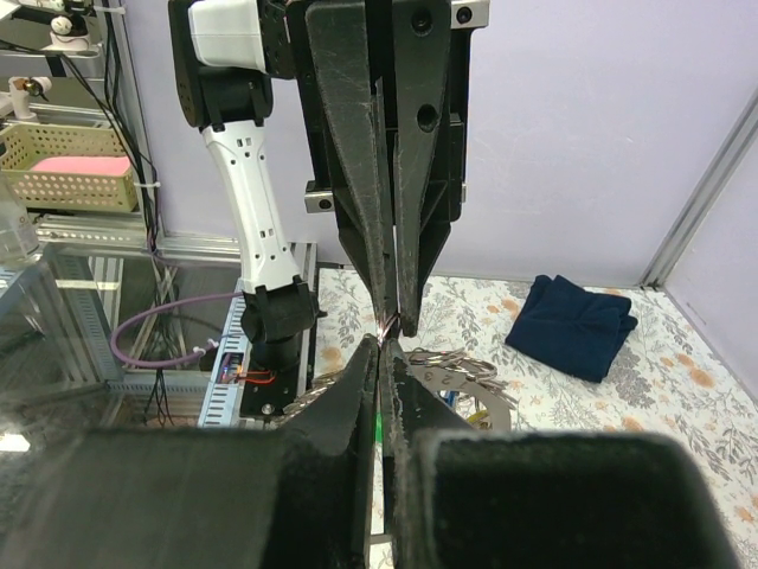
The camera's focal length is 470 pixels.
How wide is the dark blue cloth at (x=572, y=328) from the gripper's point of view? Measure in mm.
Around 169 millimetres across.

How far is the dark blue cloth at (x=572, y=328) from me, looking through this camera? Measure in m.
0.761 metres, roughly.

